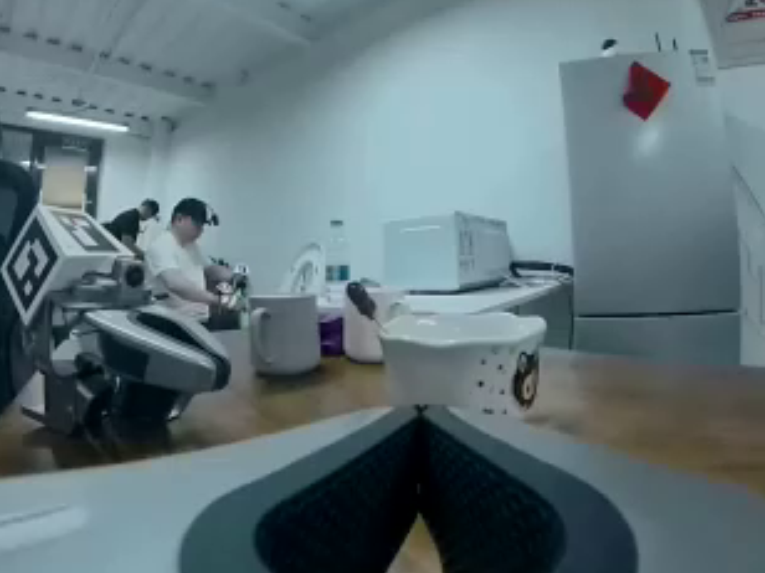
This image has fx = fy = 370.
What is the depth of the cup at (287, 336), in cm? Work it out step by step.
Actual span ~ 7.7 cm
Opposite edges: (249, 336), (319, 336)
Apparent span = 319 - 249 = 70 px
Distance = focal length * actual span / apparent span = 370 * 7.7 / 70 = 40.7 cm
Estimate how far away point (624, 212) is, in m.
1.030
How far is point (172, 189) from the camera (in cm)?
394.9
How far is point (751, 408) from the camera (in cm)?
21.9
